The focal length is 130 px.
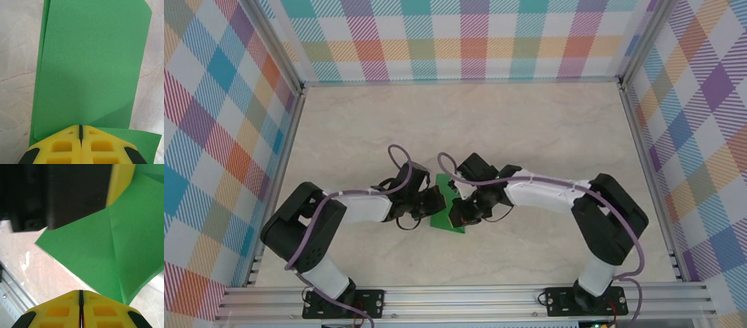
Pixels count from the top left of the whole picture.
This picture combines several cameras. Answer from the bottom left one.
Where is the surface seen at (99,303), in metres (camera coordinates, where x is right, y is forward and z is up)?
(0.009, 0.071, -0.030)

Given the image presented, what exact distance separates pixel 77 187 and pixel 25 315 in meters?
0.07

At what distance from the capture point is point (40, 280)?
206 millimetres

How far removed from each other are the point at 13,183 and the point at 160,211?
3.66 inches

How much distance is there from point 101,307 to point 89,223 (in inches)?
2.91

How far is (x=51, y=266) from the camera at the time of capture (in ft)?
0.60

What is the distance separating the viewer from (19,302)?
271mm

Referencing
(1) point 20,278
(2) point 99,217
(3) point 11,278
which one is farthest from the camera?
(3) point 11,278

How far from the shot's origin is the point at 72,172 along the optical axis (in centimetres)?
6.2

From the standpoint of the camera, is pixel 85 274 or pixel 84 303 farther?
pixel 85 274

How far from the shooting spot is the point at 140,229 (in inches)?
4.02

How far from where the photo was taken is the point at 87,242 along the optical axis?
0.403ft

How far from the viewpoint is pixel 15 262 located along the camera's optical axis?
0.24m

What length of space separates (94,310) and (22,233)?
171mm

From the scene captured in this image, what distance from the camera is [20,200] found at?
6.7 centimetres

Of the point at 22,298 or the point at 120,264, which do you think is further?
the point at 22,298

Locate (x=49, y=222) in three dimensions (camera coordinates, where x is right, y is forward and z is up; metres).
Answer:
(-0.018, 0.075, 0.013)
